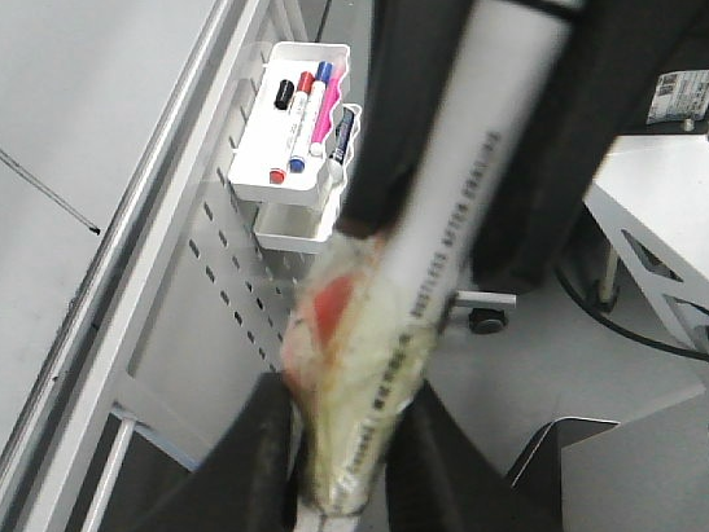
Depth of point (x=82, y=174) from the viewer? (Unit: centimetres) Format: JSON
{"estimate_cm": 37.2}
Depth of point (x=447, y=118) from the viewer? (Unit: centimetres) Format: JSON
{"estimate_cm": 8.1}
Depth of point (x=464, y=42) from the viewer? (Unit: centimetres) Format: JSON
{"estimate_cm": 7.7}
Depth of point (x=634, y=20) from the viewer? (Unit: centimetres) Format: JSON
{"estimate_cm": 7.6}
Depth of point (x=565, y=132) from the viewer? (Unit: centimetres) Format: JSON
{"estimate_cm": 7.9}
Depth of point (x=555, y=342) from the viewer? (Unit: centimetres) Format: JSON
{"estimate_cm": 121.3}
